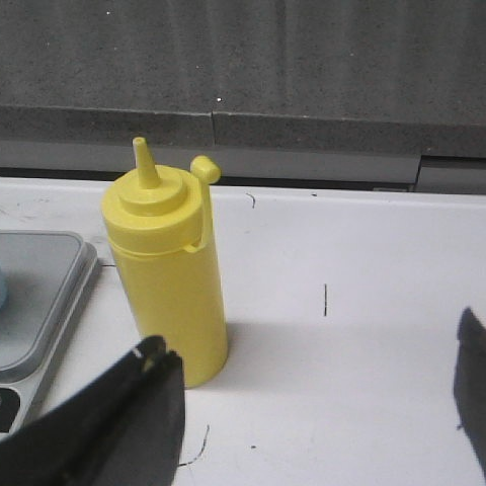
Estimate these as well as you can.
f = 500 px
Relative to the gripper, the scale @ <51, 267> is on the left.
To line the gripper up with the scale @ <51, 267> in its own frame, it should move 21.8 cm left and 10.5 cm down.
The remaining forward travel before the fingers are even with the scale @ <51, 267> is 28.3 cm.
